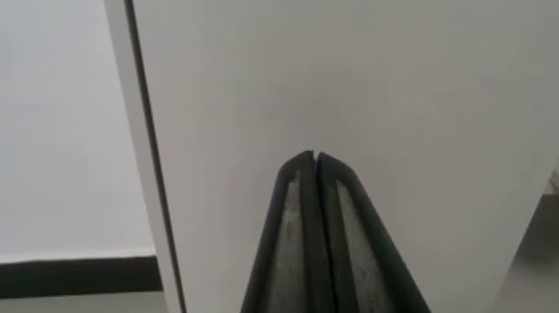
**Question:** Which of these two is further from the camera: the spot at pixel 538,53, the spot at pixel 73,247?
**Answer:** the spot at pixel 73,247

**Question:** Say the depth of the spot at pixel 371,98. A rough figure will do.
**Answer:** 11 inches

**Question:** Say the depth of the spot at pixel 328,55. A rough figure will do.
**Answer:** 11 inches

**Question:** Say the depth of the spot at pixel 413,53. A rough figure will do.
**Answer:** 11 inches

**Question:** 10 inches — is the spot at pixel 79,158 closer than that to the camera?
**Answer:** no

**Question:** If I drew a straight line from the spot at pixel 183,251 to the spot at pixel 328,55, how long would it be? A rough figure will do.
**Answer:** 6 inches

